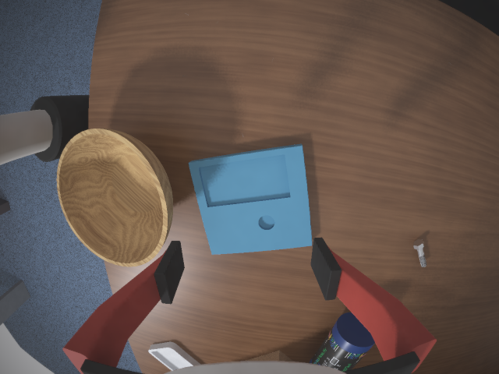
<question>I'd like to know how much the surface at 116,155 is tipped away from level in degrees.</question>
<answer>47°</answer>
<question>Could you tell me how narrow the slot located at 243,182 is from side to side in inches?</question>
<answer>1.6 inches</answer>
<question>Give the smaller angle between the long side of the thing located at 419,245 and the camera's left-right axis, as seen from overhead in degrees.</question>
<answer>57°</answer>
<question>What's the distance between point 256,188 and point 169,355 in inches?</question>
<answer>14.5 inches</answer>
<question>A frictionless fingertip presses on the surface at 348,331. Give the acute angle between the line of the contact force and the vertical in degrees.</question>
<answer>90°</answer>
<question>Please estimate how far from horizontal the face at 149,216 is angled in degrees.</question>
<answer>46°</answer>
